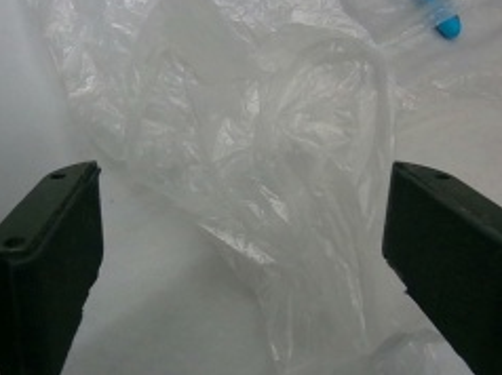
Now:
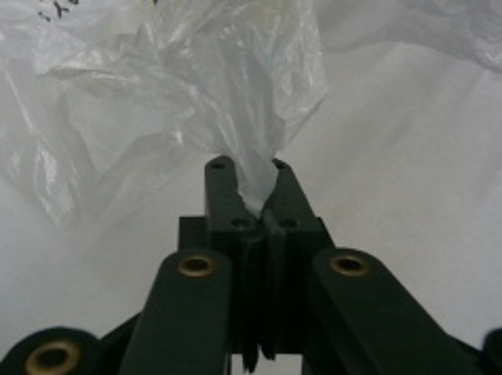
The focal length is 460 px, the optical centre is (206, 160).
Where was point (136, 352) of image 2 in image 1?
on the gripper
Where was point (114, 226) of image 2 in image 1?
[196, 80]
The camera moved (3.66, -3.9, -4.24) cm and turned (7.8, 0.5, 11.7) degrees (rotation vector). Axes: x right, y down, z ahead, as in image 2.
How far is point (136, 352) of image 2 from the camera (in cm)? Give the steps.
In image 1: it moves with the camera, so can't triangulate
Depth ≈ 5.5 cm
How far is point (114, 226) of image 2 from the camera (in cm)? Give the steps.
In image 1: (196, 80)
Lens distortion: small
Corrected for the turn = (196, 80) rotated by (-7.8, -0.5, -11.7) degrees = (183, 147)
Shift in y = 147 − 226 = -79 px
Pixels from centre = 147 − 160 = -13 px
Depth = (focal length × move down − pixels from centre × move ahead) ÷ shift = (460 × (-3.9) − (-13) × (-4.24)) ÷ (-79) = (-1794 − 55.12) ÷ (-79) = -1849.12 ÷ (-79) = 23.4 cm
